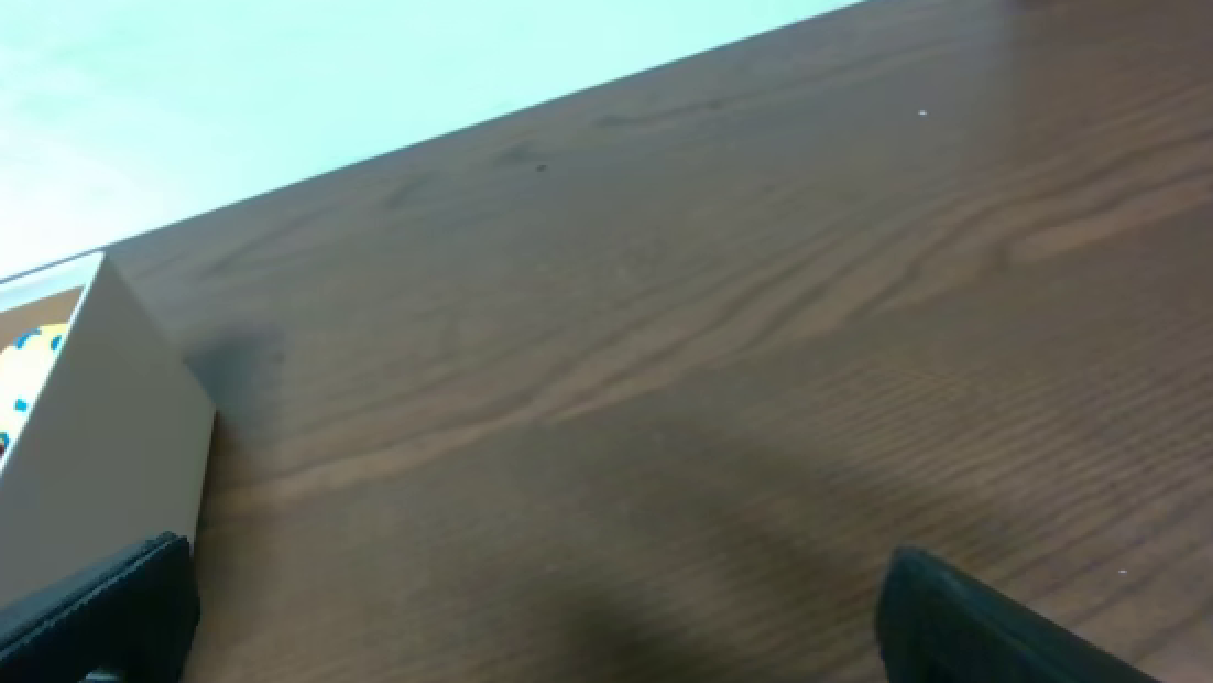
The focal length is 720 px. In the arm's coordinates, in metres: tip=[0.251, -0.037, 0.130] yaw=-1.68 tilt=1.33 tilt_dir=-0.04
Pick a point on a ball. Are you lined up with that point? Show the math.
Ball: at (20, 366)
Spot straight below the gripper: below the image
Offset right in the image ~ -0.225 m
Offset up in the image ~ 0.163 m
Image right, in the arm's axes = (cos(yaw), sin(yaw)) = (cos(-1.68), sin(-1.68)) = (-0.109, -0.994)
Image up, in the arm's axes = (-sin(yaw), cos(yaw)) = (0.994, -0.109)
Move = offset right * image right + offset up * image up = -0.225 * (-0.109, -0.994) + 0.163 * (0.994, -0.109) = (0.187, 0.206) m
New position = tip + move = (0.251, -0.037) + (0.187, 0.206) = (0.438, 0.169) m
Length of the move = sqrt(0.187**2 + 0.206**2) = 0.278 m
Lined up (within 0.02 m)? 0.278 >= 0.02, so no
